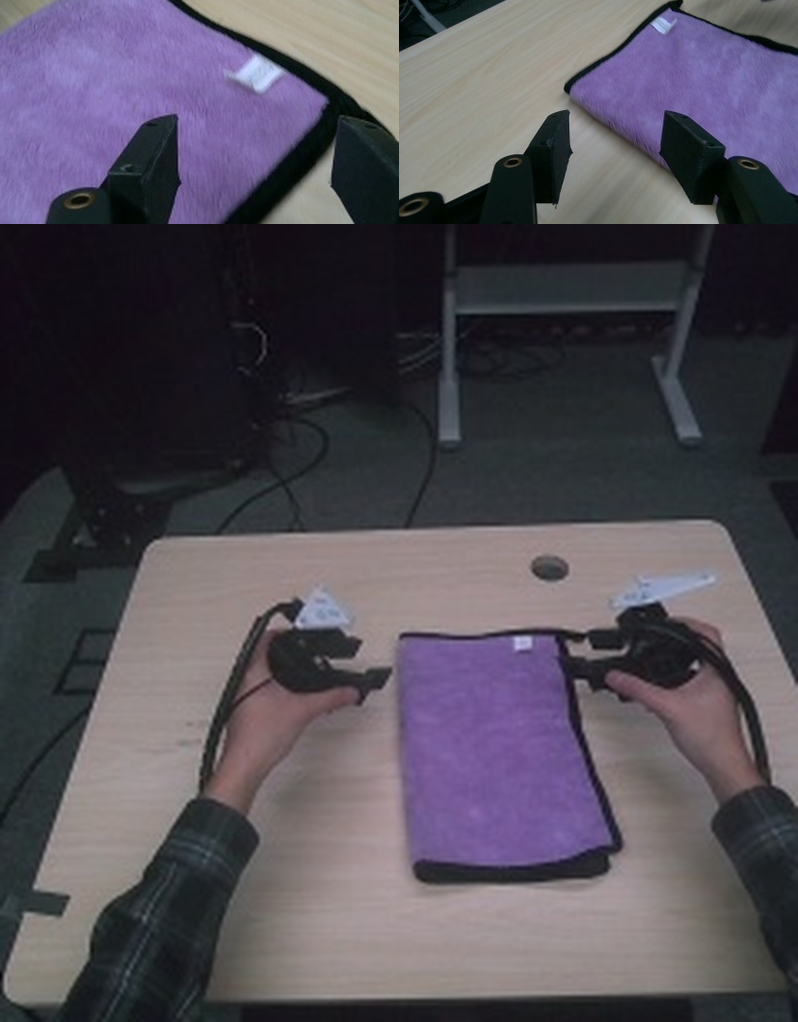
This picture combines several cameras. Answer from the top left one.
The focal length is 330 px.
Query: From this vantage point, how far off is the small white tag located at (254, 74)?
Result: 18.7 cm
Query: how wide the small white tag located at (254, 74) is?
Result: 2.1 cm
